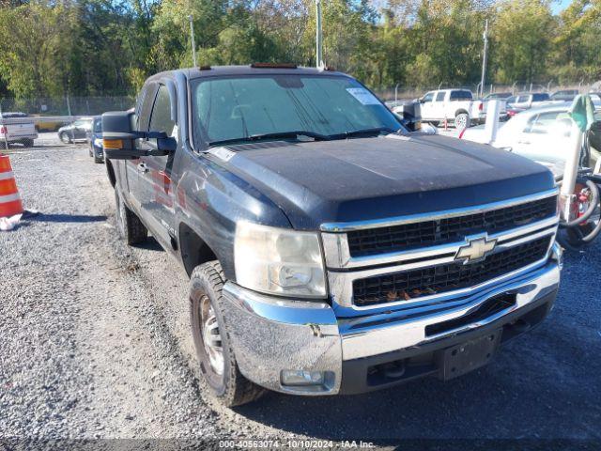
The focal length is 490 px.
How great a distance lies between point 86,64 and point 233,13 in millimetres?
14190

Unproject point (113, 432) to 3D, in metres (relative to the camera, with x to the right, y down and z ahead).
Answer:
(-1.05, 1.16, 2.74)

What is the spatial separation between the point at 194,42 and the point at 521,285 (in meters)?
44.1

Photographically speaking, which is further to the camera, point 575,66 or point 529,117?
point 575,66

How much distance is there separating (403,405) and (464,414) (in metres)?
0.35

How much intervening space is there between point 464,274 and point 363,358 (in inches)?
27.8

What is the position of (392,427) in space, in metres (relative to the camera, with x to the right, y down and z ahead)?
(0.52, 1.15, 2.77)

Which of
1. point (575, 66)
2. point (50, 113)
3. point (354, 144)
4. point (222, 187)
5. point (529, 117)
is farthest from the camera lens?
point (575, 66)

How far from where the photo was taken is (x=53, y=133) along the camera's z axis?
98.8ft

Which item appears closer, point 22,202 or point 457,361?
point 457,361

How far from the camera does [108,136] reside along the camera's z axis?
3326mm

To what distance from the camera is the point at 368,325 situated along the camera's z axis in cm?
223

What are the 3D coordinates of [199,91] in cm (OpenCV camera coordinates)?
(-74, -97, 355)

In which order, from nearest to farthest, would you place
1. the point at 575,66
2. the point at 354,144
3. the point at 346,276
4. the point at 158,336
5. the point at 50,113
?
the point at 346,276, the point at 354,144, the point at 158,336, the point at 50,113, the point at 575,66

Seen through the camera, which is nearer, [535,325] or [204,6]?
[535,325]

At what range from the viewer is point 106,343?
3738 mm

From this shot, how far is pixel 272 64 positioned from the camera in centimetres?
407

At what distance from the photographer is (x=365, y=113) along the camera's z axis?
155 inches

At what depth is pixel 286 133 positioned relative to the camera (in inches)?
136

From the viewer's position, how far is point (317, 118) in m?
3.64

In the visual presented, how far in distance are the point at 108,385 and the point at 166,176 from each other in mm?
1472

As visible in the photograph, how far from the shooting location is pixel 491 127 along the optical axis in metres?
8.17

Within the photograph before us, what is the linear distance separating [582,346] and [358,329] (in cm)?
232
